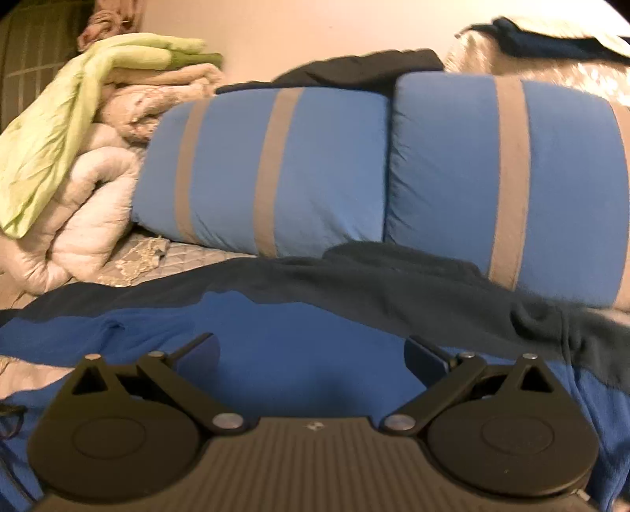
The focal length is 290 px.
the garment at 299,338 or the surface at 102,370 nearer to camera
The surface at 102,370 is in front.
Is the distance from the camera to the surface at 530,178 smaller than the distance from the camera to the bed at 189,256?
yes
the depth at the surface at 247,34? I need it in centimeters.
Roughly 71.2 centimeters from the viewpoint.
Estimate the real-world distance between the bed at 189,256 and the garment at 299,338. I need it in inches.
It's about 14.9 inches.
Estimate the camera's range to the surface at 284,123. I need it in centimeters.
Estimated at 44.2 centimeters.
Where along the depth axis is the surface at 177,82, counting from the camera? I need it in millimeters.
It's 663 millimeters away.
